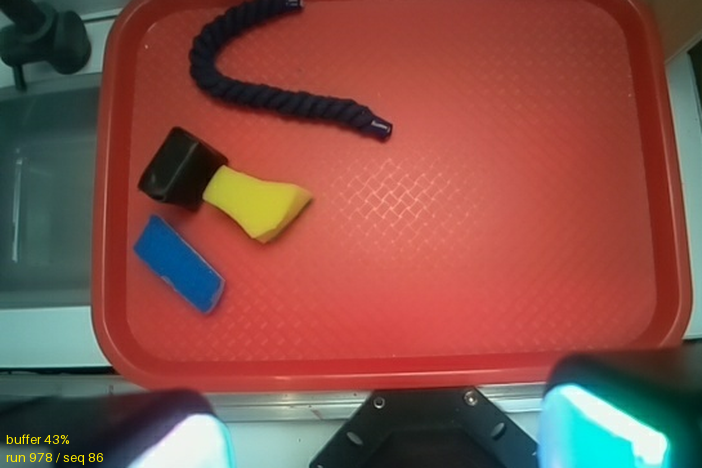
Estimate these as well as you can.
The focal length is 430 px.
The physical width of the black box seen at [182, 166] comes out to 0.035 metres.
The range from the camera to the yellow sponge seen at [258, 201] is 0.273 metres.
